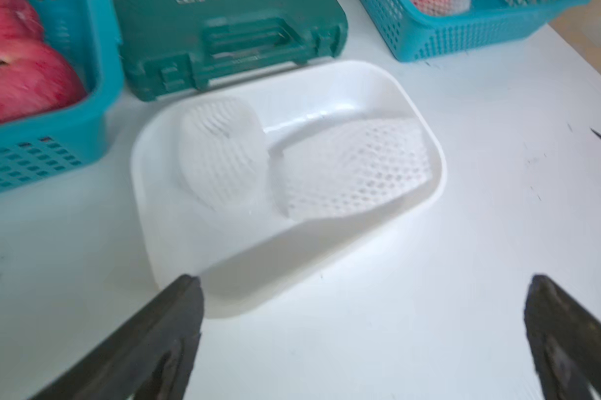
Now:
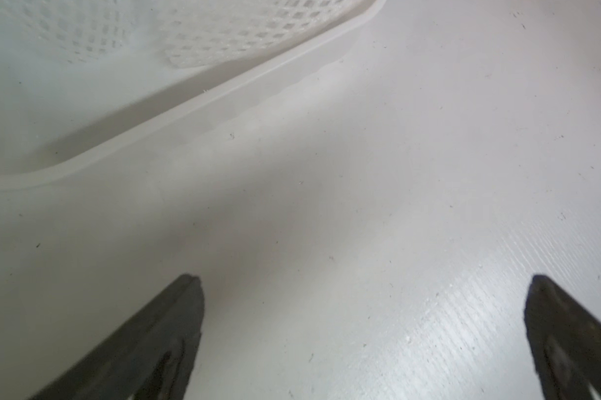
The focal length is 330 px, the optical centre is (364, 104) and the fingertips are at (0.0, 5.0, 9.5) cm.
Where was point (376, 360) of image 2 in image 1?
out of view
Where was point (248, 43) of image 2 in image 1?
[343, 207]
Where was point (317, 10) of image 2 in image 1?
[394, 188]
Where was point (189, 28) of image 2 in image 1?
[305, 194]
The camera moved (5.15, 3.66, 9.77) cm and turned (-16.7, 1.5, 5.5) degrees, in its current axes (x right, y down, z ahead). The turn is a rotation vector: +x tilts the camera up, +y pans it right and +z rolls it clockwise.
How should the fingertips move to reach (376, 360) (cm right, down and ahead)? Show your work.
Match in image 1: out of view, so can't triangulate
Depth: about 19.1 cm
Right of the camera: about 0.7 cm
Down from the camera: about 13.9 cm
From the fingertips = (right, down, depth) - fingertips = (0.7, 13.9, 19.1) - (0.0, 5.0, 9.5) = (0.7, 8.9, 9.6) cm
Is that point where the fingertips would close? no
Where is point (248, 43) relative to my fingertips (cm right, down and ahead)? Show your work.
Match in image 1: (343, 207)
Lens distortion: small
With the camera's turn undone = (343, 207) rotated by (16.7, -1.5, -5.5) degrees = (340, 110)
Shift in x = 340 - 248 = 92 px
Pixels from centre = 340 - 364 = -24 px
Depth = (focal length * move right - pixels from centre * move ahead) / shift = (330 * 5.15 - (-24) * 9.77) / 92 = (1699.5 - (-234.48)) / 92 = 1933.98 / 92 = 21.0 cm
Right of the camera: about -7.4 cm
Down from the camera: about -3.6 cm
From the fingertips = (right, down, depth) - fingertips = (-7.4, -3.6, 21.0) - (0.0, 5.0, 9.5) = (-7.4, -8.6, 11.5) cm
Is that point where the fingertips would close? no
